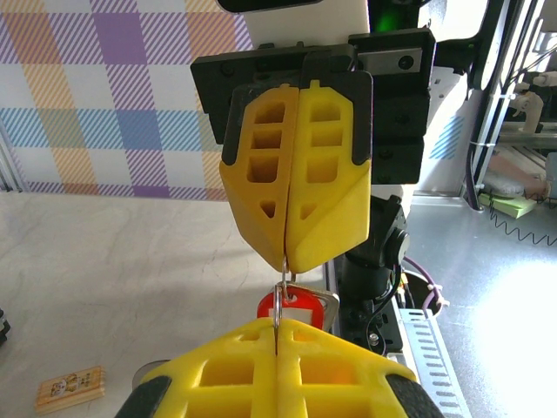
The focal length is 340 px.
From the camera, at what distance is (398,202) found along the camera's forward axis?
14.84 inches

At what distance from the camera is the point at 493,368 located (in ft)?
1.23

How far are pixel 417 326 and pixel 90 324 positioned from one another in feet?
1.35

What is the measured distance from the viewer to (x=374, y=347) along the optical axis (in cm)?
38.8

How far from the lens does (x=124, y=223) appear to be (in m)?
0.63

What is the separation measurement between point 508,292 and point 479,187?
26.7 cm

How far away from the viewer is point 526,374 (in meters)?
0.37

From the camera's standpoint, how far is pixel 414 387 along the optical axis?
60mm

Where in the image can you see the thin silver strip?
(278, 300)

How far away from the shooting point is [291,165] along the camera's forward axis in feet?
0.36

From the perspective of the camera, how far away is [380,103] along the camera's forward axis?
14.7 centimetres

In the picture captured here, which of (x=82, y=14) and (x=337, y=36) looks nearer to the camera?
(x=337, y=36)

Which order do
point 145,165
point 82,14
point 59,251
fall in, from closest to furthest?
point 59,251, point 82,14, point 145,165

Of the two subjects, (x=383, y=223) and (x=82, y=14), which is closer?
(x=383, y=223)

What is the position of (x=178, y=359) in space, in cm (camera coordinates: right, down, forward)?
(-2.0, 3.1, 7.1)

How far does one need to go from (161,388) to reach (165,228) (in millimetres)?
583

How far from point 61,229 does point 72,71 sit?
31.9 centimetres

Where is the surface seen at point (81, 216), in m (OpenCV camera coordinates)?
(-0.369, 0.012, 0.651)
